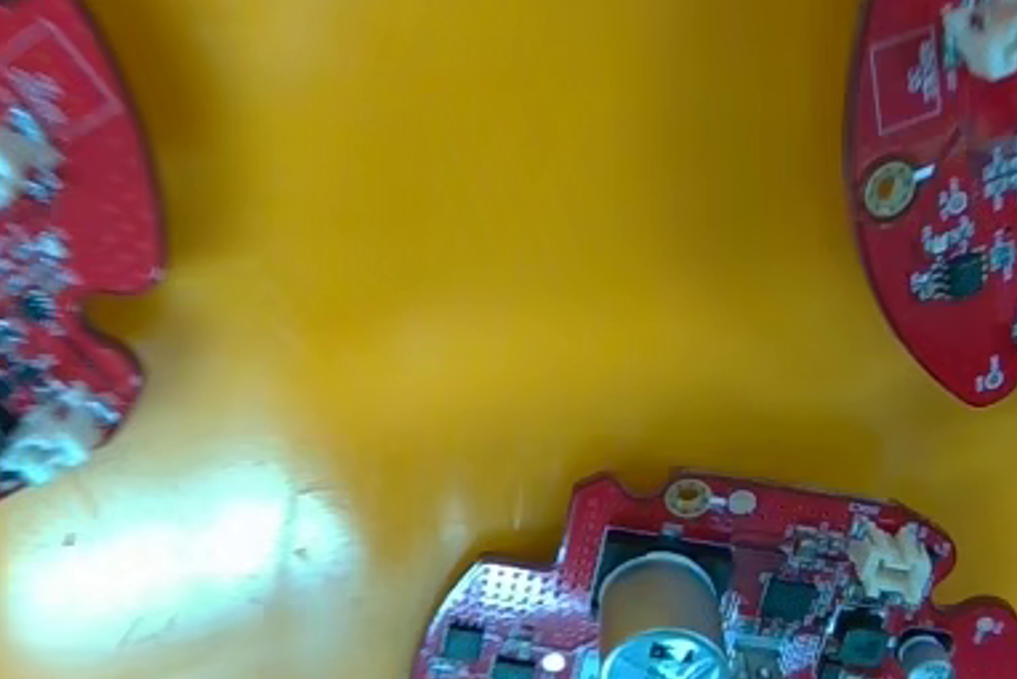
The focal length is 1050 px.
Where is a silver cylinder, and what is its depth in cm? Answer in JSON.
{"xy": [661, 632], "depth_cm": 12.5}
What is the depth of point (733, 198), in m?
0.125
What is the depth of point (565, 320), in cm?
13.0
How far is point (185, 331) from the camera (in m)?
0.125
